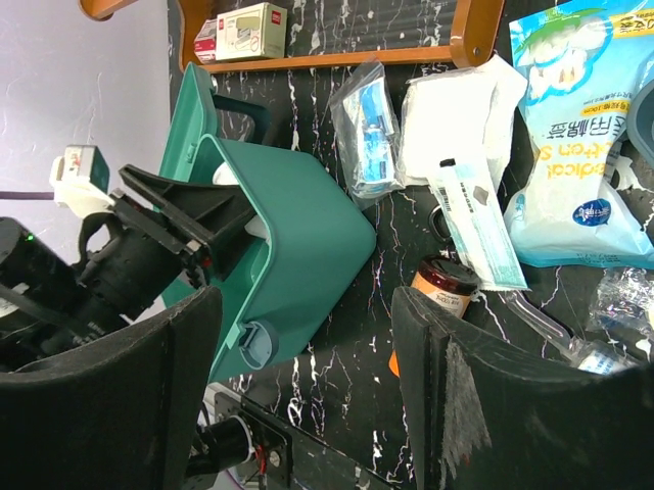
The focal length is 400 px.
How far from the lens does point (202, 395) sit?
12.3 cm

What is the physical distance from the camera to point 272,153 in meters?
0.384

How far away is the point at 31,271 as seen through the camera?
242 mm

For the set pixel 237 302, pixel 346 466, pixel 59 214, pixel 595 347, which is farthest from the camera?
pixel 59 214

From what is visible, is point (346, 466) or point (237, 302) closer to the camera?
point (346, 466)

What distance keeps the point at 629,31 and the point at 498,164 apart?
0.093m

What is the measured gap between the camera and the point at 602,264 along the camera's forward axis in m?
0.236

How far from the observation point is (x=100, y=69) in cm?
69.1

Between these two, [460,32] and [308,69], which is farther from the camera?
[308,69]

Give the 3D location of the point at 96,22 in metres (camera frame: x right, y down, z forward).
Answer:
(-0.398, -0.390, 0.685)

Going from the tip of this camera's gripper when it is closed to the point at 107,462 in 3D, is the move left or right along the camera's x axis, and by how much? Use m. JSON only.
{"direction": "left", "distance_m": 0.030}

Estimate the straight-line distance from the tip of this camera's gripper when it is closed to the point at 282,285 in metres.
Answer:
0.178

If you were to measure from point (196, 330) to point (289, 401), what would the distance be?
16.46 inches

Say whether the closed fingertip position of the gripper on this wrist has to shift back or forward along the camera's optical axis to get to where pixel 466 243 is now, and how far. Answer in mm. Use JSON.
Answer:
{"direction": "forward", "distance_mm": 142}

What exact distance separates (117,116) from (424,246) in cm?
63.5

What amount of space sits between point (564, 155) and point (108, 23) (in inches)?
30.69

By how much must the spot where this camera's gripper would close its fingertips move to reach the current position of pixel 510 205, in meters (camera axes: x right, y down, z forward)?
(0.128, -0.045, 0.114)

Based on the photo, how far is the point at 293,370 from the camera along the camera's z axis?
19.22 inches

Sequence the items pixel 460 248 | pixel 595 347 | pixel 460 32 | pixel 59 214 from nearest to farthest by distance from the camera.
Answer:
pixel 595 347, pixel 460 32, pixel 460 248, pixel 59 214

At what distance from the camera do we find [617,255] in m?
0.219

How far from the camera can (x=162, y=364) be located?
0.091m

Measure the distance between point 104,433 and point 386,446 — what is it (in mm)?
365

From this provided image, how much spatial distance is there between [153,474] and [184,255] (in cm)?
23.2

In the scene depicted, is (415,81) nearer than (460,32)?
No

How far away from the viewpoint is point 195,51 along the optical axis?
1.869 ft

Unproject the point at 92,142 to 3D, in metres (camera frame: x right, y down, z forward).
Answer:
(-0.407, -0.184, 0.689)

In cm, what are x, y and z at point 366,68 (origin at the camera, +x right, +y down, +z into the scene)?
(3.3, -15.6, 34.6)
